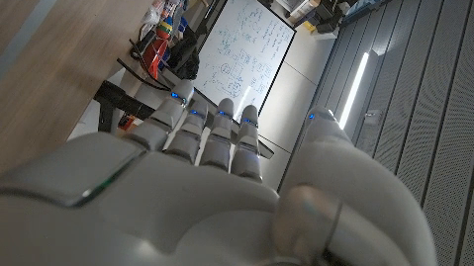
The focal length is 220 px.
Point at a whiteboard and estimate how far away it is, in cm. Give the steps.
Position in the image: (246, 44)
Opposite edges: (207, 37), (276, 72)
Size in the image = sqrt((276 - 207)^2 + (72 - 37)^2) = 77 px
Actual size ≈ 71.9 cm
Depth = focal length * actual size / size in the image = 220 * 71.9 / 77 = 205.4 cm
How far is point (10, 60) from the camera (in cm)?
20.3
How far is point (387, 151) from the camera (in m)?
1.594
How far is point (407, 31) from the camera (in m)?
1.895
